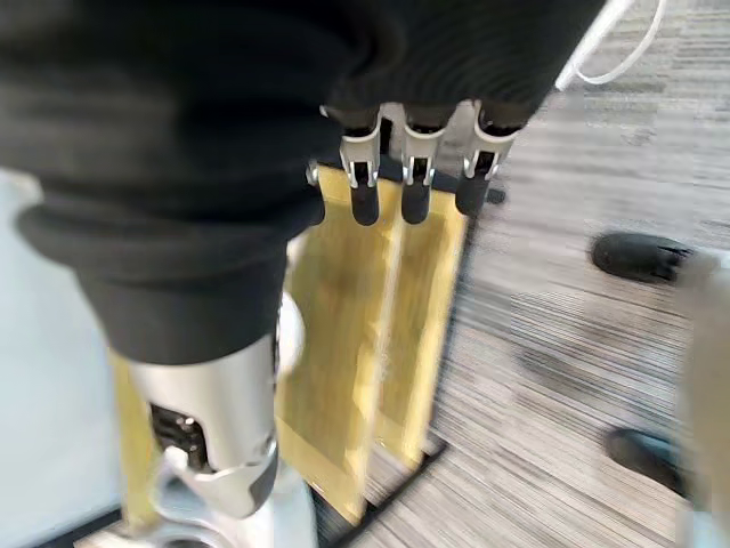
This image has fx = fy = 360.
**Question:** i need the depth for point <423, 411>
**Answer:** 66.2 centimeters

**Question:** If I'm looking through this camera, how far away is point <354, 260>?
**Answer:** 47.1 centimeters

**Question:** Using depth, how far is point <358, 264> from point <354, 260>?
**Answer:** 0.8 centimeters

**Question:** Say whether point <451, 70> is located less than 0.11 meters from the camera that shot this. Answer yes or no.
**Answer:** yes

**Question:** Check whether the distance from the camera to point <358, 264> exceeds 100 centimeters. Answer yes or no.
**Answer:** no

